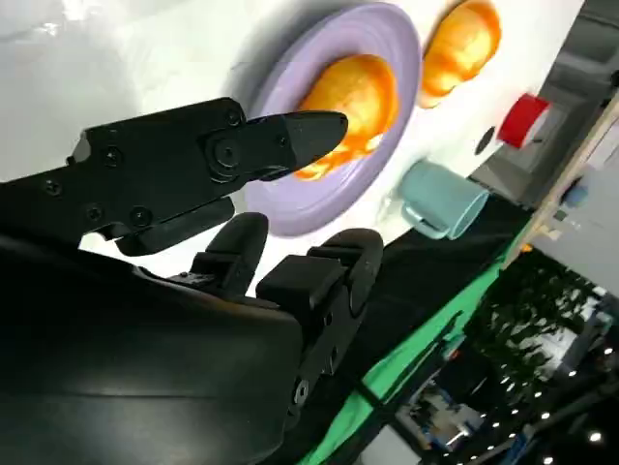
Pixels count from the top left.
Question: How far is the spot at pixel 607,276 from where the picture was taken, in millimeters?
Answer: Close to 2207 millimeters.

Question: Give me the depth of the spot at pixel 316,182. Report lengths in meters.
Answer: 0.356 meters, roughly.

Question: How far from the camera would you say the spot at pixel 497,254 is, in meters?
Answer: Around 1.011 meters.

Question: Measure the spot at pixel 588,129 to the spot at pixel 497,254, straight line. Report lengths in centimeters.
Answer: Straight line: 120.8 centimeters.

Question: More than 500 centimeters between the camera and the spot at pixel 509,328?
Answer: No

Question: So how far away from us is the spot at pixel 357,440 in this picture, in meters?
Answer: The depth is 0.978 meters.

